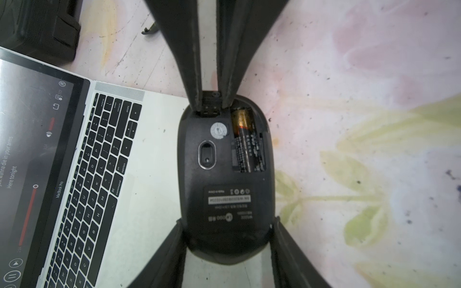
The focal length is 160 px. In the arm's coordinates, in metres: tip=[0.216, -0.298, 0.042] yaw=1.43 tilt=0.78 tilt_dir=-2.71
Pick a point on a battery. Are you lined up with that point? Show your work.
Battery: pixel (247, 147)
Where the gripper would land if lowered vertically: (227, 231)
Error right in the image: about 0.015 m
Error up in the image: about 0.046 m
Image right, in the arm's axes = (cos(yaw), sin(yaw)) = (cos(1.43), sin(1.43)) = (0.140, 0.990)
Image up, in the arm's axes = (-sin(yaw), cos(yaw)) = (-0.990, 0.140)
Move = error right * image right + error up * image up = 0.015 * (0.140, 0.990) + 0.046 * (-0.990, 0.140) = (-0.043, 0.021) m
New position = tip + move = (0.216, -0.298) + (-0.043, 0.021) = (0.173, -0.277) m
Length of the move = sqrt((-0.043)^2 + 0.021^2) = 0.048 m
Lined up (within 0.02 m)? 0.048 >= 0.02, so no
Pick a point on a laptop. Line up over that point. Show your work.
Laptop: pixel (90, 212)
Where the gripper would land if lowered vertically: (227, 231)
Error right in the image: about -0.193 m
Error up in the image: about -0.014 m (measured parallel to the ground, though from here the point appears above the landing spot)
Image right, in the arm's axes = (cos(yaw), sin(yaw)) = (cos(1.43), sin(1.43)) = (0.140, 0.990)
Image up, in the arm's axes = (-sin(yaw), cos(yaw)) = (-0.990, 0.140)
Move = error right * image right + error up * image up = -0.193 * (0.140, 0.990) + (-0.014) * (-0.990, 0.140) = (-0.013, -0.193) m
New position = tip + move = (0.216, -0.298) + (-0.013, -0.193) = (0.203, -0.491) m
Length of the move = sqrt((-0.013)^2 + (-0.193)^2) = 0.193 m
Lined up to begin with (within 0.02 m)? 0.193 >= 0.02, so no
